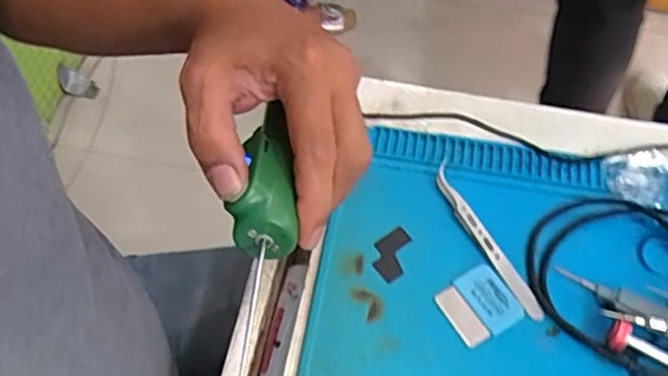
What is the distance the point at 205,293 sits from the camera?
563mm

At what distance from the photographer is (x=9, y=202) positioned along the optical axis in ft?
0.955

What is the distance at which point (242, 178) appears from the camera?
32.3cm

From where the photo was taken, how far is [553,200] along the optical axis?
41.7 cm

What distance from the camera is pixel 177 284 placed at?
576 millimetres

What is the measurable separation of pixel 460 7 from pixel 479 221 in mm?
1322

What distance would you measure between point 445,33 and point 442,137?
118.8 cm

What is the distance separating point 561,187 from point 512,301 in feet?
0.301

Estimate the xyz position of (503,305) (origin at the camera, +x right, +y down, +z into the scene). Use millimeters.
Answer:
(100, 69, 379)

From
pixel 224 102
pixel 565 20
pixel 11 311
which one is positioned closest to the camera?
pixel 11 311

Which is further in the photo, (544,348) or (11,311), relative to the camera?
(544,348)

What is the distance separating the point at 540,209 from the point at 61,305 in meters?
0.287

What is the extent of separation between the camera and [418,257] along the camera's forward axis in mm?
398

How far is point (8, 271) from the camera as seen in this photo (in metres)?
0.288

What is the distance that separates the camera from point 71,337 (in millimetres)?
320

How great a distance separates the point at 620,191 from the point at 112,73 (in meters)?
1.194

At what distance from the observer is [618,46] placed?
1.014 meters

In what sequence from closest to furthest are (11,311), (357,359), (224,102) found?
(11,311)
(224,102)
(357,359)

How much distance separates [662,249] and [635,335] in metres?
0.069

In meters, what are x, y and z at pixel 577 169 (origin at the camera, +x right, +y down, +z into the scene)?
(0.164, -0.012, 0.434)

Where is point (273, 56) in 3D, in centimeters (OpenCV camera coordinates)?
(-3.1, -6.8, 33.1)

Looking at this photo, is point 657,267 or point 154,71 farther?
point 154,71

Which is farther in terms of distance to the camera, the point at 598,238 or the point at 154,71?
the point at 154,71
